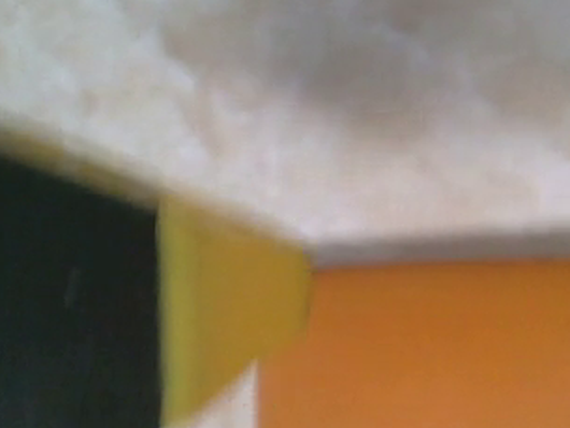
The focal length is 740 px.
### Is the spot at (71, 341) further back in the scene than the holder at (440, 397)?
No.

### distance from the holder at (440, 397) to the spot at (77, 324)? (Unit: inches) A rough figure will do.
4 in.

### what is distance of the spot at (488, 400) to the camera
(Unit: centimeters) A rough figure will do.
16 cm.

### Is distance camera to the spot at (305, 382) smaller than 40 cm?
Yes.

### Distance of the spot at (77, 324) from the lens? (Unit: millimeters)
105 mm.

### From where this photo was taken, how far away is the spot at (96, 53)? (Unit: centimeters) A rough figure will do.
30 cm.

